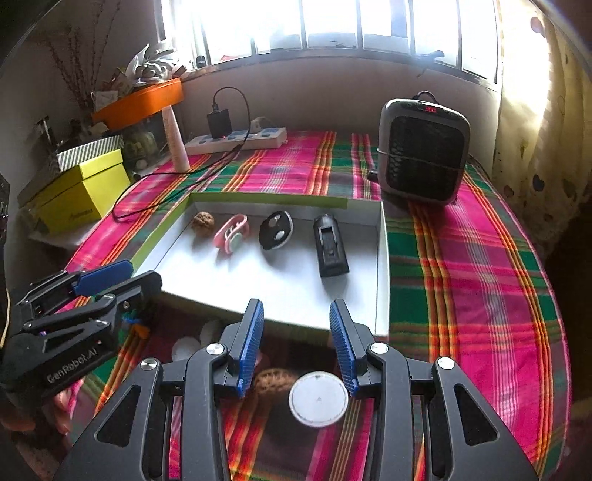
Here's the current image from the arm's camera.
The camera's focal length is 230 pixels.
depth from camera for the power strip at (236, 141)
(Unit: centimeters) 44.5
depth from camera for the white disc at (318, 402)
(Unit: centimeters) 10.8
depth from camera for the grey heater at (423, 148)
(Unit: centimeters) 21.9
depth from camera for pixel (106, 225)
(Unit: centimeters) 32.3
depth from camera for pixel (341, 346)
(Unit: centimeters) 8.9
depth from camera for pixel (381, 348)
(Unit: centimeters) 7.7
